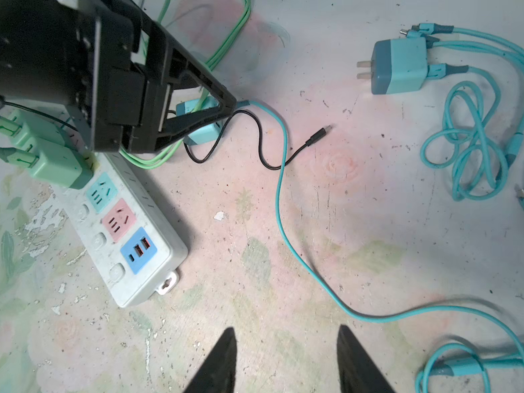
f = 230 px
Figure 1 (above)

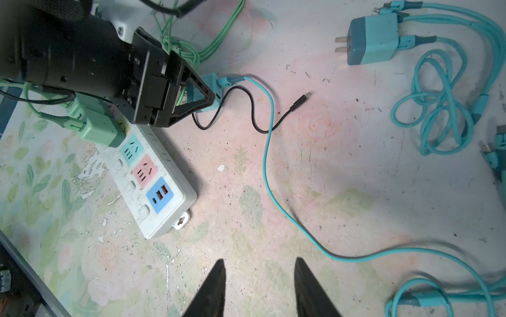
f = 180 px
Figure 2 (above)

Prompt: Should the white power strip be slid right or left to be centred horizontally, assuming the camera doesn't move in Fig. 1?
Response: right

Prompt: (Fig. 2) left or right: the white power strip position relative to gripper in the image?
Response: left

